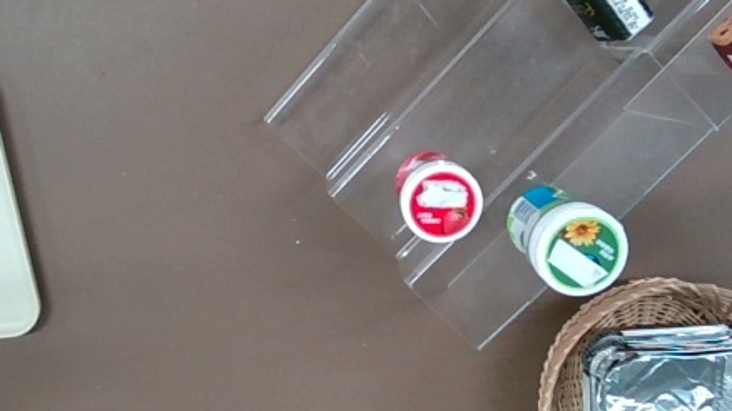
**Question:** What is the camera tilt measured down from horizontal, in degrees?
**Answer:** 78

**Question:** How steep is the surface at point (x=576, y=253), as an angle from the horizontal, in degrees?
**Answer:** 5

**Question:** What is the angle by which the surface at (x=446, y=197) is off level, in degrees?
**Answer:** 5

